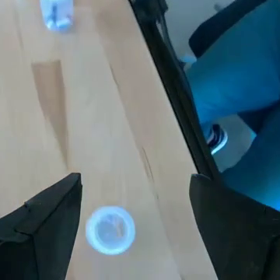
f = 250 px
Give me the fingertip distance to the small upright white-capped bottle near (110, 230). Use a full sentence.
The Euclidean distance from the gripper fingertips to the small upright white-capped bottle near (110, 230) is 128 mm.
